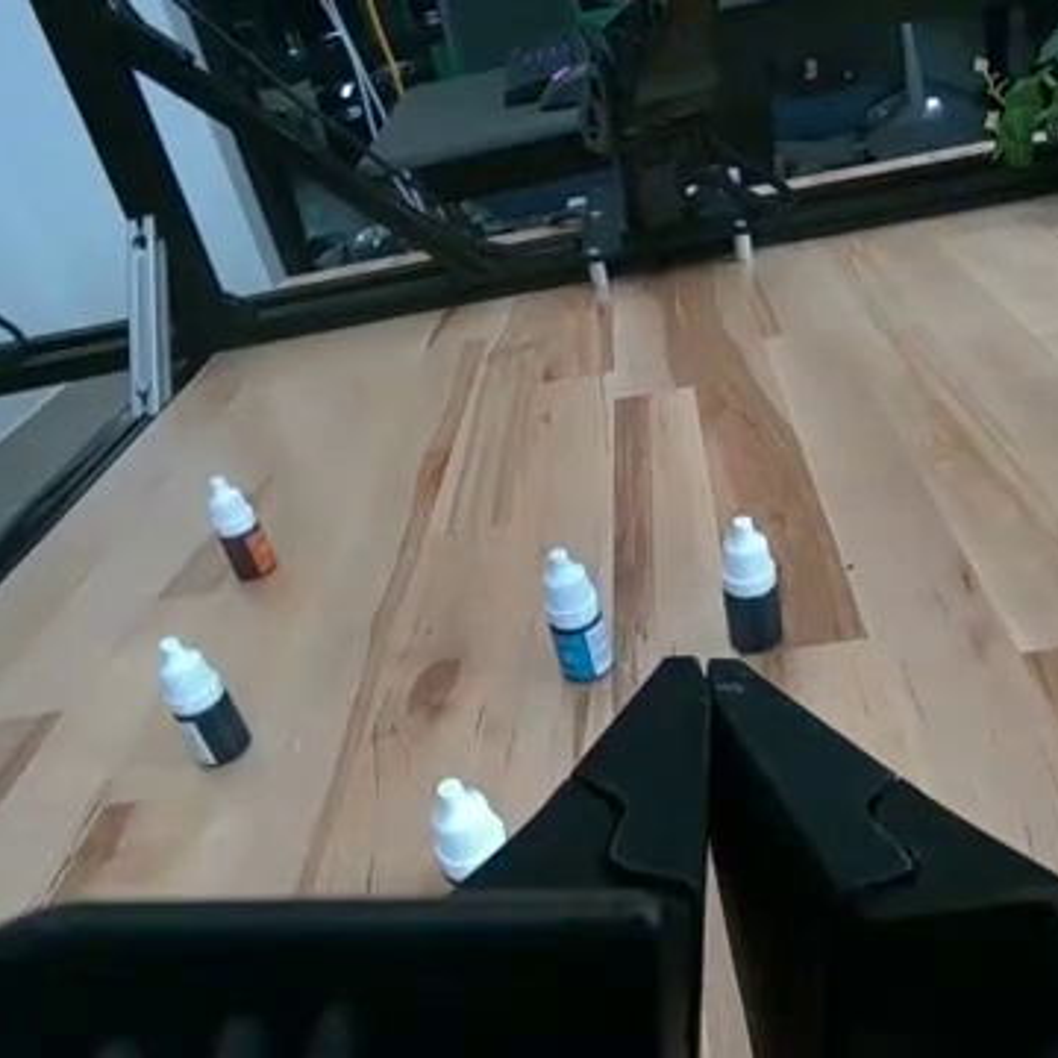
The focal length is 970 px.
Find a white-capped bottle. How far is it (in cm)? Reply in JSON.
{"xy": [577, 618], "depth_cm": 32.3}
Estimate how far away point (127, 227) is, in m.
0.671
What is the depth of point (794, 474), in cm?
42.5
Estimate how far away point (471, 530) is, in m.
0.440
